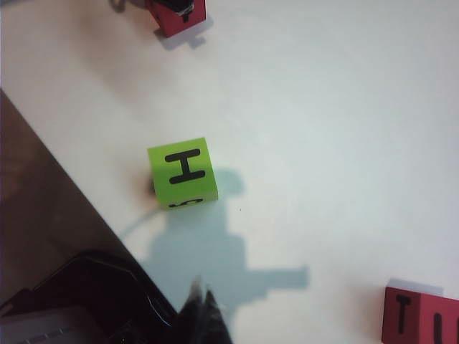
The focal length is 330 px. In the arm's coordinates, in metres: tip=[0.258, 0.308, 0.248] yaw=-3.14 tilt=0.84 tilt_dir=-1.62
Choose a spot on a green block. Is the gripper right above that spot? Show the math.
Green block: pixel (183, 178)
Where the gripper would land: (210, 277)
Offset right in the image: about -0.026 m
Offset up in the image: about 0.080 m
Image right, in the arm's axes = (cos(yaw), sin(yaw)) = (cos(-3.14), sin(-3.14)) = (-1.000, -0.002)
Image up, in the arm's axes = (-sin(yaw), cos(yaw)) = (0.002, -1.000)
Move = offset right * image right + offset up * image up = -0.026 * (-1.000, -0.002) + 0.080 * (0.002, -1.000) = (0.026, -0.080) m
New position = tip + move = (0.258, 0.308) + (0.026, -0.080) = (0.284, 0.228) m
Distance to move = sqrt(0.026^2 + (-0.080)^2) = 0.084 m
Lined up (within 0.02 m)? 0.084 >= 0.02, so no
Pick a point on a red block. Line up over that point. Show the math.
Red block: pixel (173, 23)
Where the gripper would land: (210, 277)
Offset right in the image: about -0.051 m
Offset up in the image: about 0.257 m
Image right, in the arm's axes = (cos(yaw), sin(yaw)) = (cos(-3.14), sin(-3.14)) = (-1.000, -0.002)
Image up, in the arm's axes = (-sin(yaw), cos(yaw)) = (0.002, -1.000)
Move = offset right * image right + offset up * image up = -0.051 * (-1.000, -0.002) + 0.257 * (0.002, -1.000) = (0.052, -0.257) m
New position = tip + move = (0.258, 0.308) + (0.052, -0.257) = (0.310, 0.051) m
Distance to move = sqrt(0.052^2 + (-0.257)^2) = 0.262 m
Lined up to begin with (within 0.02 m)? 0.262 >= 0.02, so no
